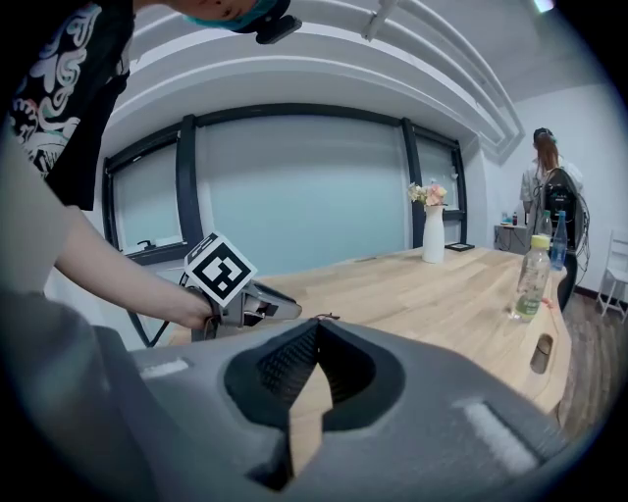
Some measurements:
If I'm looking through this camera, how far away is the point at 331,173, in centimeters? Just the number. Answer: 99.6
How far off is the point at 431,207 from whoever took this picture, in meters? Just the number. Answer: 0.507
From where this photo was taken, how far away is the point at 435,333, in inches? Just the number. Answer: 8.4
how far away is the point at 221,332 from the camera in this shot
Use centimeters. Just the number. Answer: 17.2
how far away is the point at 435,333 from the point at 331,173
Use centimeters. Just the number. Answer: 105.8
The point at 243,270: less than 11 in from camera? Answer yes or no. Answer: yes
